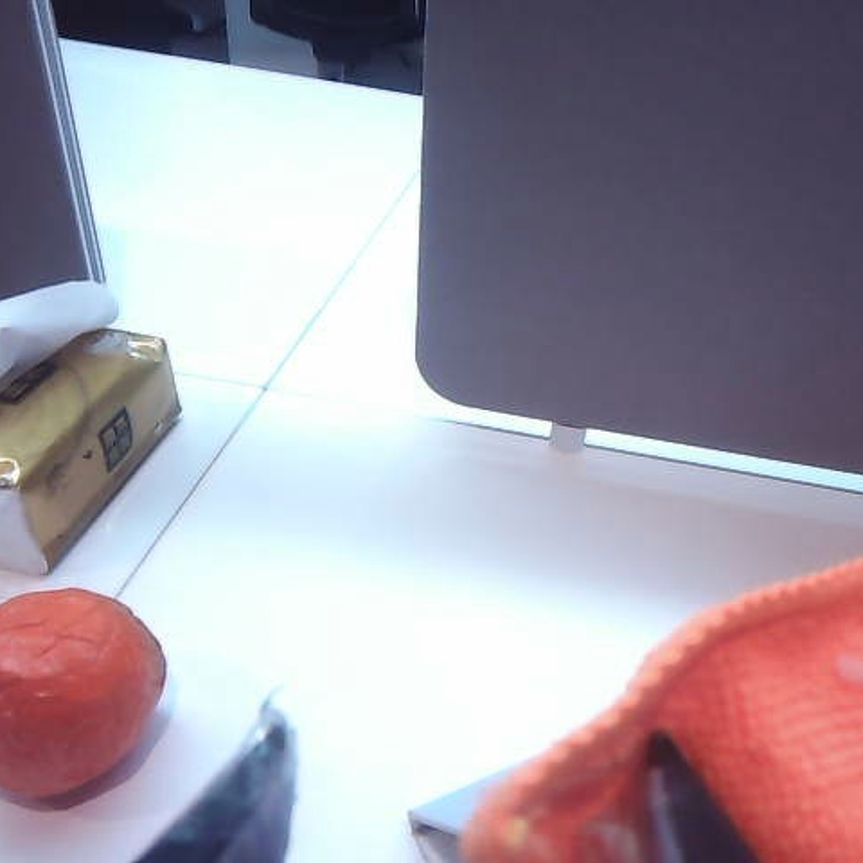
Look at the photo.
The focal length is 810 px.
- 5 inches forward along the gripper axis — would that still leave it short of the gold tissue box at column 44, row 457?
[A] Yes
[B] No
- [A] Yes
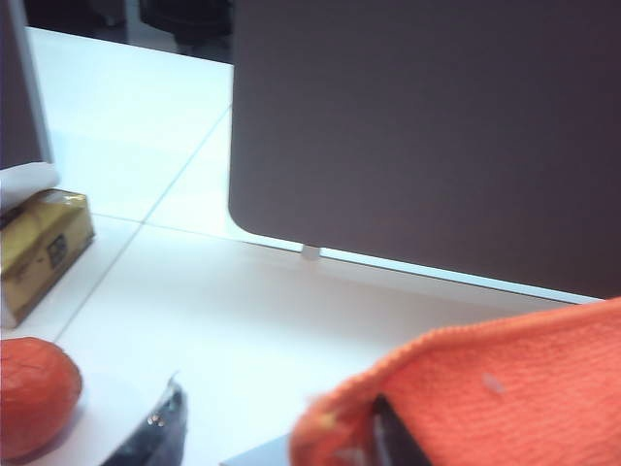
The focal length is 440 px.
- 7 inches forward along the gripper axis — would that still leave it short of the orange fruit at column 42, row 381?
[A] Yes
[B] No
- [B] No
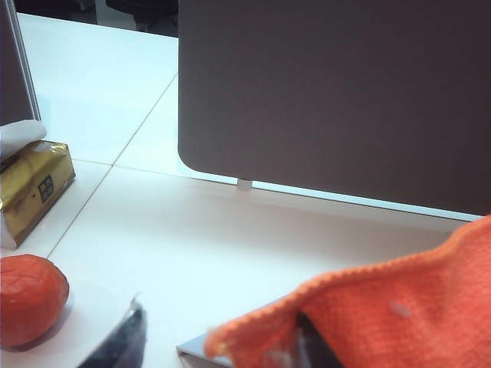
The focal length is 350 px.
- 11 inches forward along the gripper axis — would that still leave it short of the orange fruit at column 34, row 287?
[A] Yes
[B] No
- [B] No
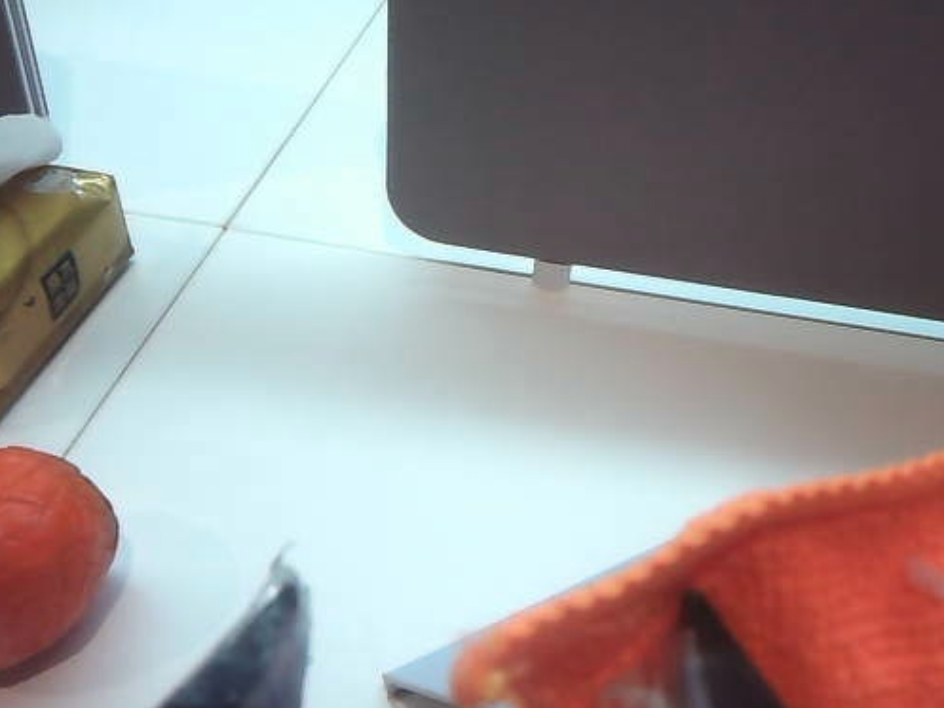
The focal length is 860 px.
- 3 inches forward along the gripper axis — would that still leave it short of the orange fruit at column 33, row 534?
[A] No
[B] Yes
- [B] Yes
